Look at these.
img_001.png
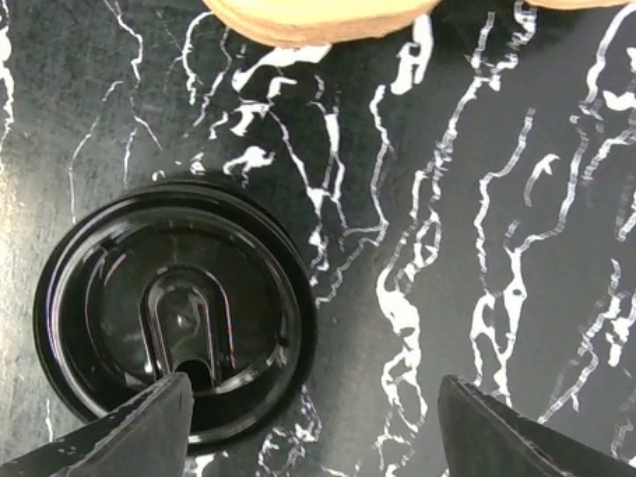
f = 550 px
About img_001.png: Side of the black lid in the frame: left.
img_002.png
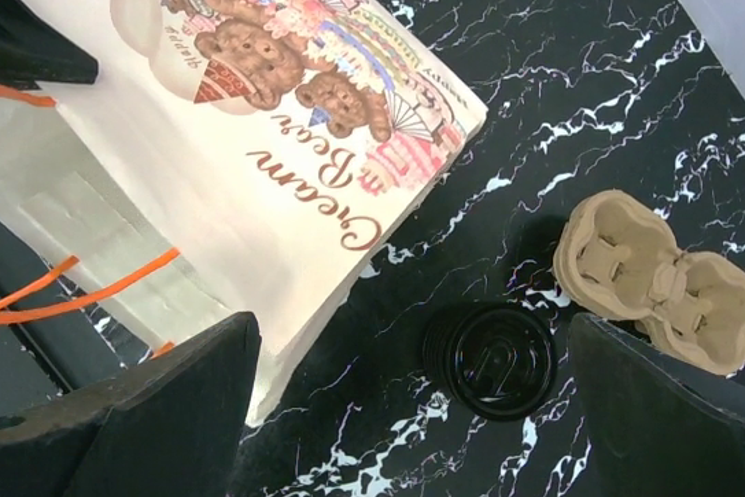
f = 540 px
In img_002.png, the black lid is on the right.
